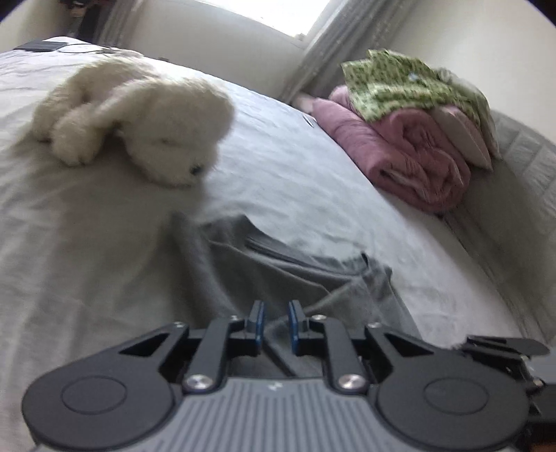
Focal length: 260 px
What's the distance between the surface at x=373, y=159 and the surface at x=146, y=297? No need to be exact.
Around 74cm
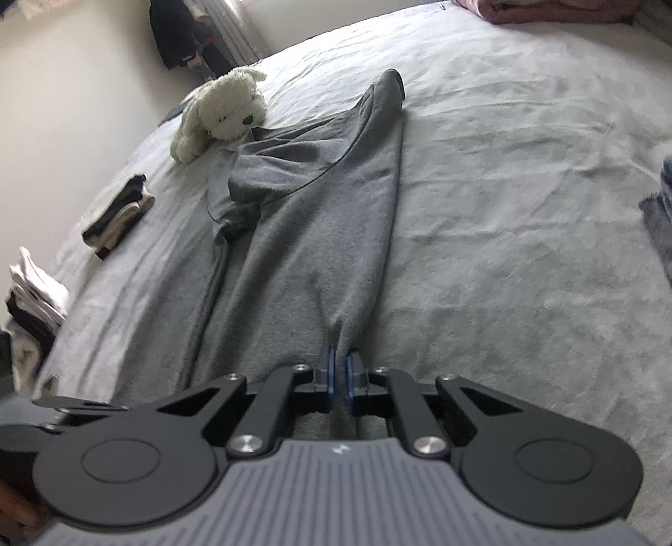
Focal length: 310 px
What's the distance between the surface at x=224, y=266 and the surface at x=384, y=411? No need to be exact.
Around 22cm
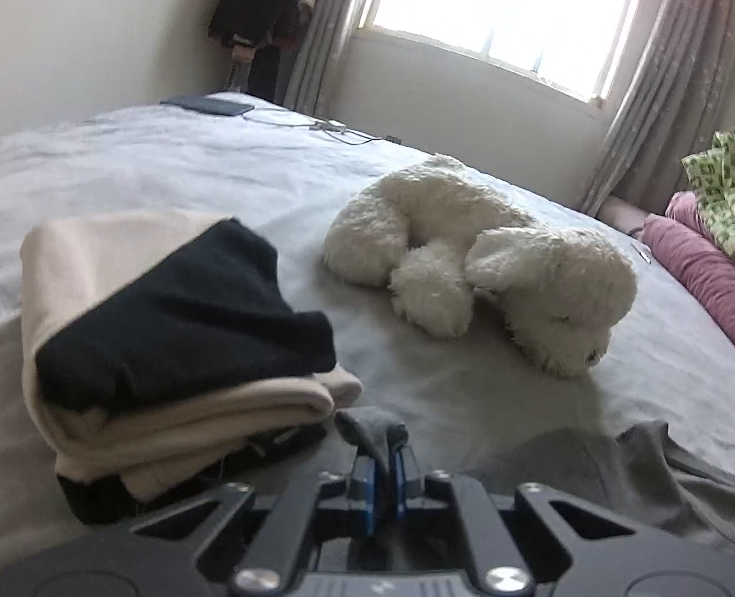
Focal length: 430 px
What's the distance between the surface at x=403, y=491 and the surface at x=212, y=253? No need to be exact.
Around 19cm
